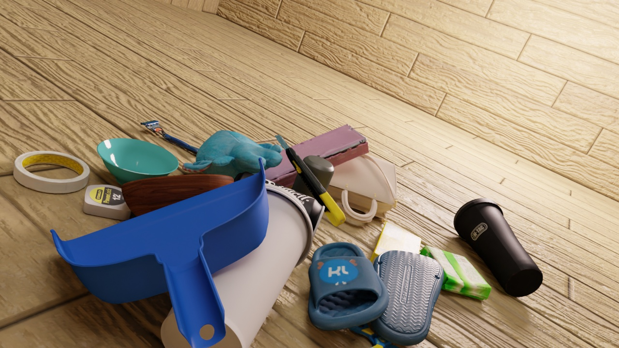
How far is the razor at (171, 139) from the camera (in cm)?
89.1
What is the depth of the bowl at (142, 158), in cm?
69.9
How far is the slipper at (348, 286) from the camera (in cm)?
59.7
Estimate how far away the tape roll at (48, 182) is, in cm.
63.3
